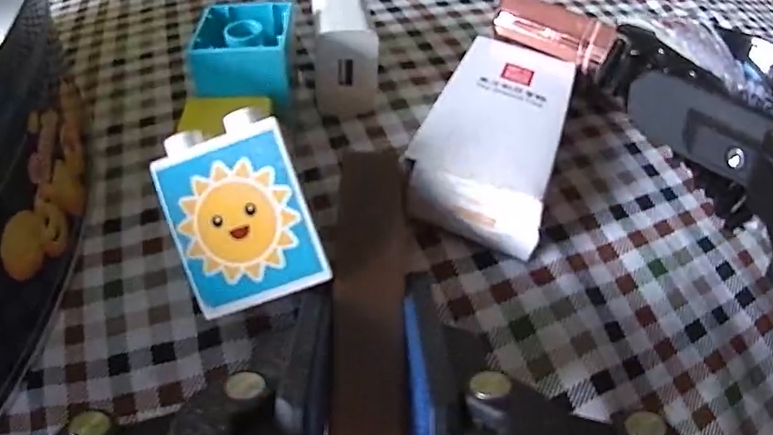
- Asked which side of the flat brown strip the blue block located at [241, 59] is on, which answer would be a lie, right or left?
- Right.
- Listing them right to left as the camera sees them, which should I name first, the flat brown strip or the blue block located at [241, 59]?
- The flat brown strip.
